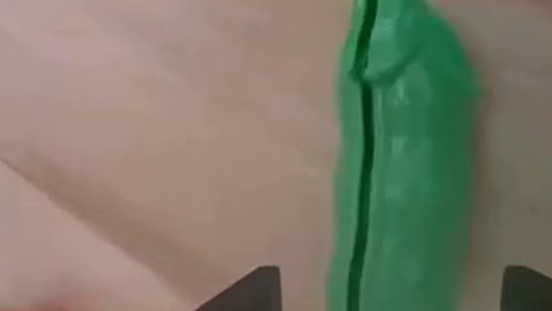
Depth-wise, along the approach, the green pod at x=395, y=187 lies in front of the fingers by 0.8in.
